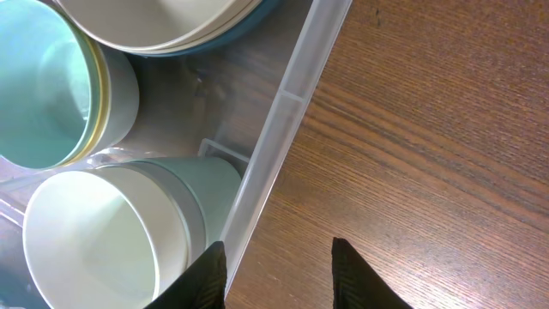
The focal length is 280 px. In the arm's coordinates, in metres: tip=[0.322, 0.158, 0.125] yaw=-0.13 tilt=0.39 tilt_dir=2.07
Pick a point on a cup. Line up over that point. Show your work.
Cup: pixel (95, 236)
Going straight down, the gripper lands at: (313, 178)
Gap right in the image ≈ -0.100 m
Gap up in the image ≈ -0.013 m
Image right, in the arm's axes = (cos(yaw), sin(yaw)) = (cos(-0.13), sin(-0.13)) = (0.992, -0.130)
Image up, in the arm's axes = (-sin(yaw), cos(yaw)) = (0.130, 0.992)
Move = gap right × image right + gap up × image up = -0.100 × (0.992, -0.130) + (-0.013) × (0.130, 0.992) = (-0.101, 0.000) m
New position = tip + move = (0.322, 0.158) + (-0.101, 0.000) = (0.221, 0.158) m
Length of the move = √((-0.101)² + 0.000²) = 0.101 m
Lined up to begin with (within 0.02 m)? 0.101 ≥ 0.02, so no
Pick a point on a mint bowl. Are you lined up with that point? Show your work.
Mint bowl: pixel (39, 81)
Going straight down, the gripper lands at: (313, 178)
Gap right in the image ≈ -0.237 m
Gap up in the image ≈ 0.080 m
Image right, in the arm's axes = (cos(yaw), sin(yaw)) = (cos(-0.13), sin(-0.13)) = (0.992, -0.130)
Image up, in the arm's axes = (-sin(yaw), cos(yaw)) = (0.130, 0.992)
Move = gap right × image right + gap up × image up = -0.237 × (0.992, -0.130) + 0.080 × (0.130, 0.992) = (-0.225, 0.110) m
New position = tip + move = (0.322, 0.158) + (-0.225, 0.110) = (0.097, 0.268) m
Length of the move = √((-0.225)² + 0.110²) = 0.250 m
Lined up (within 0.02 m)? 0.250 ≥ 0.02, so no
